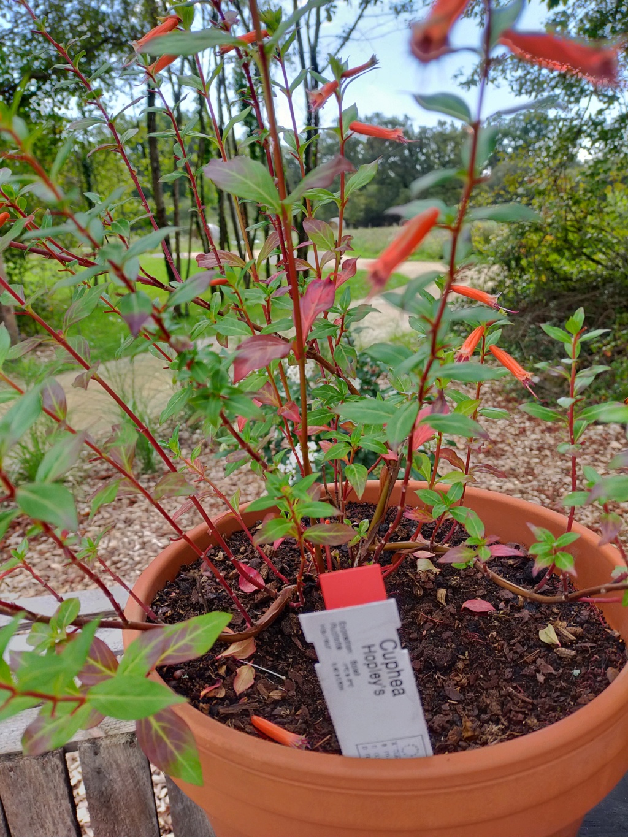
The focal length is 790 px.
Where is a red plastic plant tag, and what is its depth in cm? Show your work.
Location: (352, 587)
Edge pixels: (322, 592), (382, 580)
Size in pixels = sqrt((382 - 322)^2 + (592 - 580)^2) = 61 px
Actual size: about 2.3 cm
Distance = focal length * actual size / size in pixels = 790 * 2.3 / 61 = 29.8 cm
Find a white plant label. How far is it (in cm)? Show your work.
Location: (368, 680)
Edge pixels: (341, 609), (398, 758)
Size in pixels = sqrt((398 - 341)^2 + (758 - 609)^2) = 160 px
Actual size: about 6.0 cm
Distance = focal length * actual size / size in pixels = 790 * 6.0 / 160 = 29.6 cm
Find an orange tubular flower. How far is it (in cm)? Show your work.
Location: (563, 55)
Edge pixels: (500, 38), (616, 70)
Size in pixels = sqrt((616 - 500)^2 + (70 - 38)^2) = 120 px
Actual size: about 3.4 cm
Distance = focal length * actual size / size in pixels = 790 * 3.4 / 120 = 22.4 cm
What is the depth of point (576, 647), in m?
0.395
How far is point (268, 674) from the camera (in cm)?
38.7
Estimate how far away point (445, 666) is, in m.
0.385
